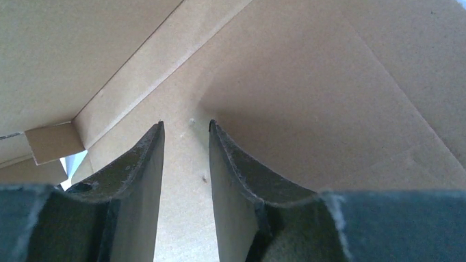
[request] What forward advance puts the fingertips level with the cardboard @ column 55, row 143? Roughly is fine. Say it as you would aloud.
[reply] three centimetres
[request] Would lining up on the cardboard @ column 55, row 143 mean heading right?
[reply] no
